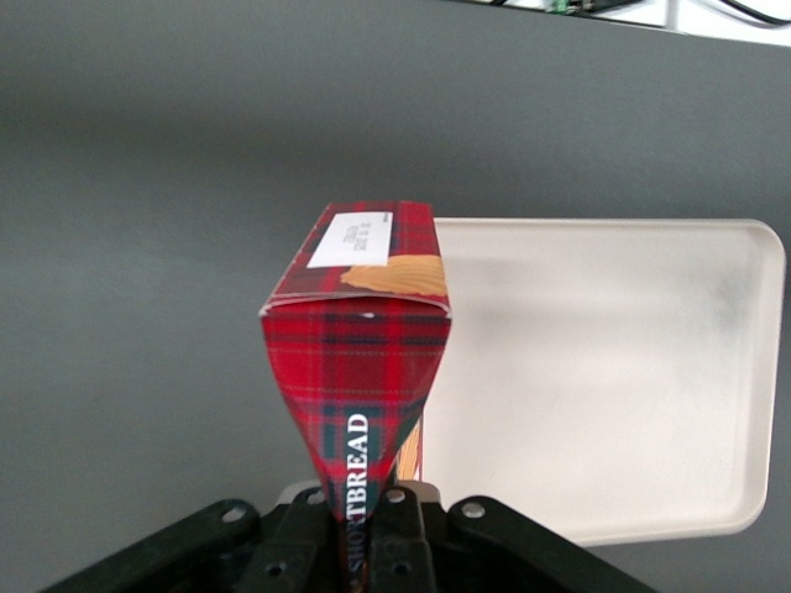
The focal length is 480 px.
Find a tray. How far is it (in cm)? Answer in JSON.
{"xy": [602, 398], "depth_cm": 38.5}
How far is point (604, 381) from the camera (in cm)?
38.4
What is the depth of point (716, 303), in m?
0.39
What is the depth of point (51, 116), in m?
0.32
